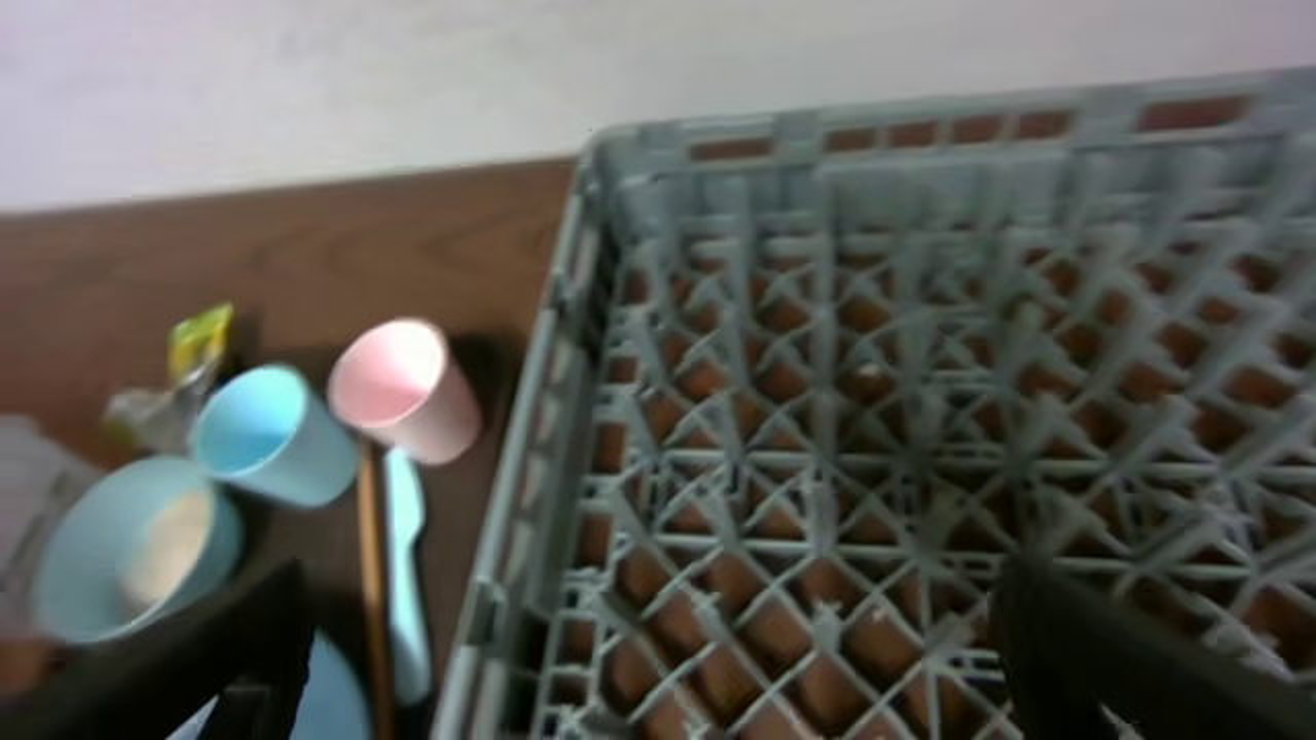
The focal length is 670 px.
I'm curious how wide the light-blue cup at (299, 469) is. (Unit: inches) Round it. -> About 3 in.
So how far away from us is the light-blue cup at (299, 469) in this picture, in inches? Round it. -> About 17 in.
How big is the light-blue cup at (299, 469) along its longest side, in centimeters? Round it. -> Roughly 10 cm at its longest.
